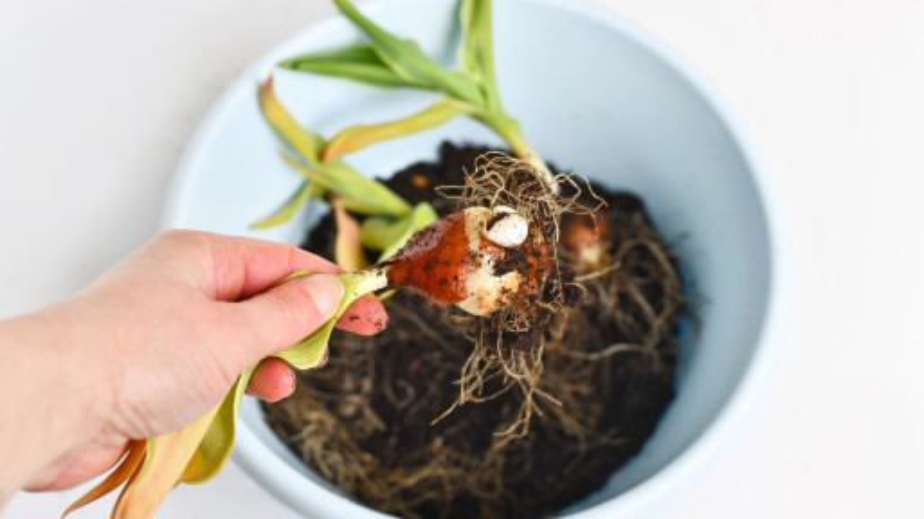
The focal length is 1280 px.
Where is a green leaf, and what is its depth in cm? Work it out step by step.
Pixel: (353, 67)
Edge pixels: (280, 63), (434, 87)
Apparent size = √((434 − 280)² + (87 − 63)²) = 156 px
Physical size ≈ 6.5 cm
Distance = focal length × physical size / apparent size = 1280 × 6.5 / 156 = 53.3 cm
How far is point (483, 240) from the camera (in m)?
0.465
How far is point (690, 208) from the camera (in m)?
0.560
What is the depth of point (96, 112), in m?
0.606
